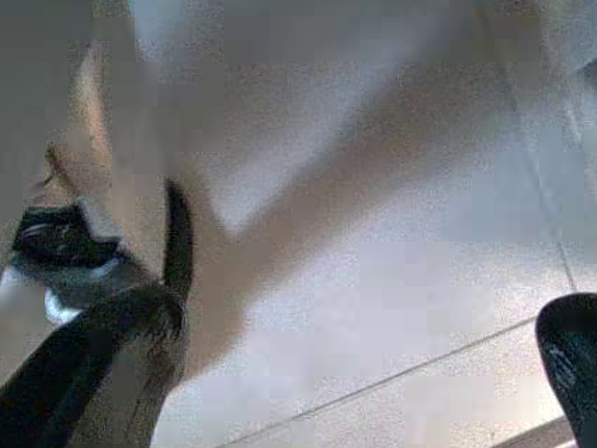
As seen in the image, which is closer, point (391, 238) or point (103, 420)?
point (103, 420)

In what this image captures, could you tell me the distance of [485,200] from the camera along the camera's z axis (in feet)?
1.85

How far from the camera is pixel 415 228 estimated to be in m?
0.56

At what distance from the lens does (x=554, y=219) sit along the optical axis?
56.5 centimetres

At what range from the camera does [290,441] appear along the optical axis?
567 millimetres

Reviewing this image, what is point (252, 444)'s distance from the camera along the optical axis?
0.56 m

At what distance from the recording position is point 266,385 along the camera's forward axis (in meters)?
0.56

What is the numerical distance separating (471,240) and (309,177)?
0.570 ft

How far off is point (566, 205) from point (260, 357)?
342 millimetres

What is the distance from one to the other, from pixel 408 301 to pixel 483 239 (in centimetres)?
9.8

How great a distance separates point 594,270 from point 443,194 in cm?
17.6

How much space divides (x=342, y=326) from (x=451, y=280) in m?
0.12

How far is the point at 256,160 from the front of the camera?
1.808 feet

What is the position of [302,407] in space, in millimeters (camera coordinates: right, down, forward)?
(4, 186, 566)

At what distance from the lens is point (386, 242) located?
563 mm

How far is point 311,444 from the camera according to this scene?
56.9cm

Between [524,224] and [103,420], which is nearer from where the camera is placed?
[103,420]

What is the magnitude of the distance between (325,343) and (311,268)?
3.02 inches

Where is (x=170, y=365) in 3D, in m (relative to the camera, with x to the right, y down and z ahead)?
(-0.023, 0.025, 0.101)

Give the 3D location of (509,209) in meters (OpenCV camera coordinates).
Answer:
(0.211, -0.014, 0.565)
